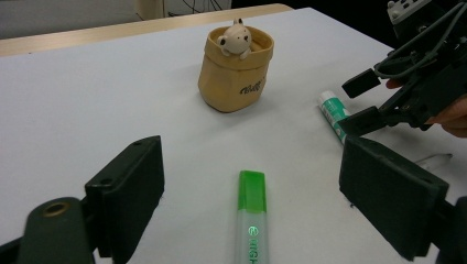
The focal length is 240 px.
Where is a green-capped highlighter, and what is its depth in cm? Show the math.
Pixel: (251, 229)
Edge pixels: (238, 217), (265, 217)
Size in the image = 265 − 238 = 27 px
Actual size ≈ 2.2 cm
Depth = focal length × actual size ÷ size in the image = 240 × 2.2 ÷ 27 = 19.6 cm
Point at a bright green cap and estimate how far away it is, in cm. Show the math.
Pixel: (251, 189)
Edge pixels: (239, 191), (264, 191)
Size in the image = 264 − 239 = 25 px
Actual size ≈ 2.2 cm
Depth = focal length × actual size ÷ size in the image = 240 × 2.2 ÷ 25 = 21.1 cm
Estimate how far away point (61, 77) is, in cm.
29.7
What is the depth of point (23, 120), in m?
0.24
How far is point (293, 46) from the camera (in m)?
0.45
